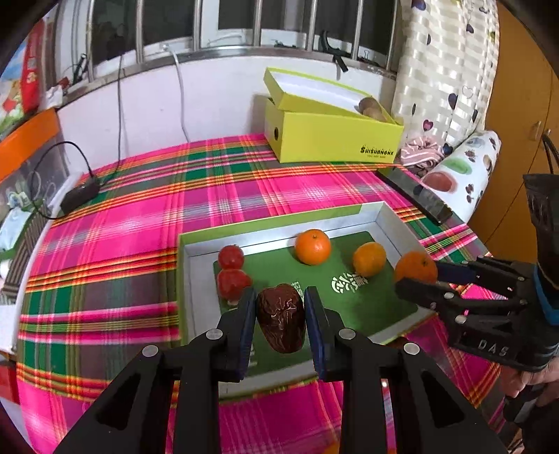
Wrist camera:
Need the farther of the green tray seen at (x=266, y=224) and the brown wrinkled date seen at (x=281, y=320) from the camera.
green tray
Taking depth into account, what's the distance between the spot at pixel (x=306, y=268) and the brown wrinkled date seen at (x=281, y=320) in inches? Digits only.
4.5
In the actual world, the green tray seen at (x=266, y=224) is how far from the spot at pixel (x=391, y=338) in inches? Digits only.
6.4
Q: distance between the spot at pixel (x=400, y=190) and the spot at pixel (x=130, y=318) in inches? Digits only.
17.0
distance camera the spot at pixel (x=312, y=334)
I need it in inches. Digits only.
3.4
Verify: the spot at pixel (x=306, y=268) has smaller depth from the camera than the spot at pixel (x=413, y=100).
yes
From the camera's viewpoint, is the spot at pixel (x=391, y=338) closer in than the spot at pixel (x=331, y=118)?
yes
